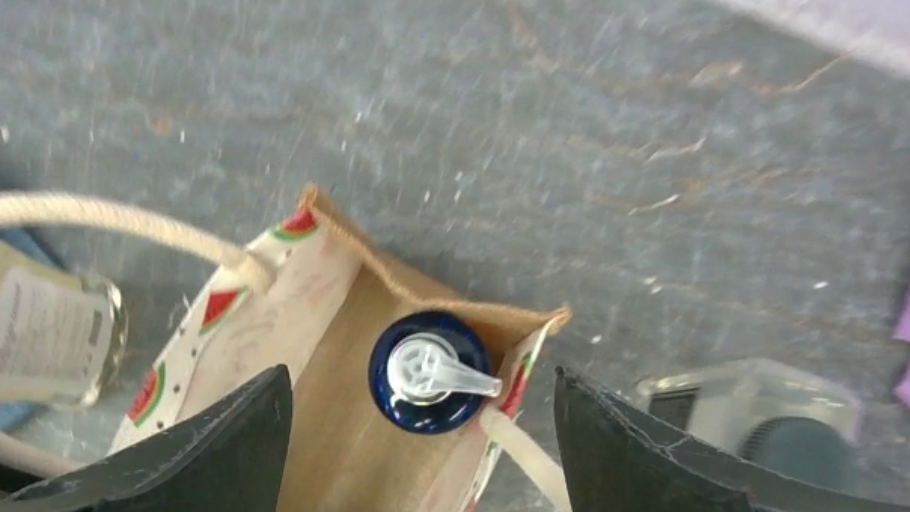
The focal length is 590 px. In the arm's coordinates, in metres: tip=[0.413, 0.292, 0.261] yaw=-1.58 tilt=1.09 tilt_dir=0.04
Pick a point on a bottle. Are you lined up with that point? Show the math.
Bottle: at (33, 332)
Spot straight below the gripper: (441, 407)
Gap right in the image ≈ -0.225 m
Gap up in the image ≈ 0.044 m
Image right, in the arm's axes = (cos(yaw), sin(yaw)) = (cos(-1.58), sin(-1.58)) = (-0.009, -1.000)
Image up, in the arm's axes = (-sin(yaw), cos(yaw)) = (1.000, -0.009)
Move = gap right × image right + gap up × image up = -0.225 × (-0.009, -1.000) + 0.044 × (1.000, -0.009) = (0.046, 0.225) m
Goal = tip + move = (0.413, 0.292) + (0.046, 0.225) = (0.459, 0.517) m
Distance to move = √(0.046² + 0.225²) = 0.230 m
Lined up (within 0.02 m)? 0.230 ≥ 0.02, so no
